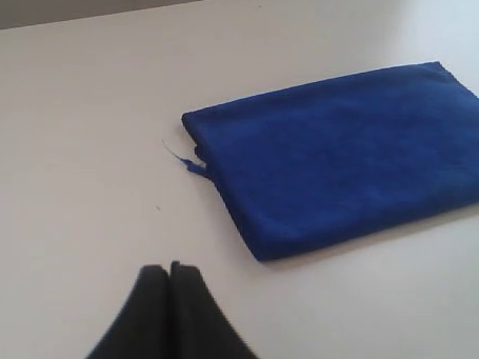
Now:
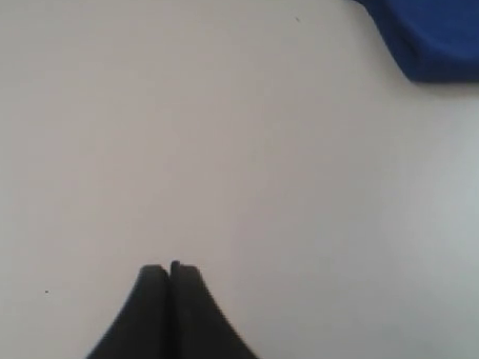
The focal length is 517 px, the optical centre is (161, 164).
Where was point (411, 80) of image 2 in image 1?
[257, 259]
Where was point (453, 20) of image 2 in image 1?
[282, 193]
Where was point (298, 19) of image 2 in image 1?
[158, 206]
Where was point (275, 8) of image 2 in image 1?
[138, 197]
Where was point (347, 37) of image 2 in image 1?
[202, 218]
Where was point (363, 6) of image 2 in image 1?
[212, 183]
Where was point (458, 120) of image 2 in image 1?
[298, 294]
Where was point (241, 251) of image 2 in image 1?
out of view
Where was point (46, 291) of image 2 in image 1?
out of view
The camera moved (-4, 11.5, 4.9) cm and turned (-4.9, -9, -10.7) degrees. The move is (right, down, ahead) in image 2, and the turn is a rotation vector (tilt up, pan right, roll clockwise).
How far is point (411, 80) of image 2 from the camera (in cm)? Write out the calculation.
Same point in image 1: (257, 259)
Lens distortion: small
Corrected for the turn = (257, 259) rotated by (4.9, 9, 10.7) degrees = (326, 241)
Parallax in y = 241 - 80 = 161 px
Pixels from centre = 241 - 164 = 77 px
Depth = (focal length * move down - pixels from centre * move ahead) / parallax = (517 * 11.5 - 77 * 4.9) / 161 = (5945.5 - 377.3) / 161 = 5568.2 / 161 = 34.6 cm
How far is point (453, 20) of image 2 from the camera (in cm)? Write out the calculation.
Same point in image 1: (282, 193)
Lens distortion: small
Corrected for the turn = (282, 193) rotated by (4.9, 9, 10.7) degrees = (367, 180)
Parallax in y = 180 - 20 = 160 px
Pixels from centre = 180 - 164 = 16 px
Depth = (focal length * move down - pixels from centre * move ahead) / parallax = (517 * 11.5 - 16 * 4.9) / 160 = (5945.5 - 78.4) / 160 = 5867.1 / 160 = 36.7 cm
